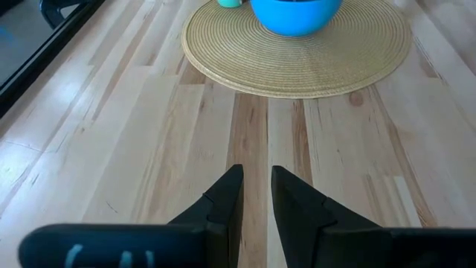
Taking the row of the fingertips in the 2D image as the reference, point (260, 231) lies below it.
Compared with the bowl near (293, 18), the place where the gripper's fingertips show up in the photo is lower.
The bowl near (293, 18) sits 12.1 inches from the gripper's fingertips.
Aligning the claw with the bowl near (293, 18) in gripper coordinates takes 2.6 inches to the right and 3.8 inches up.
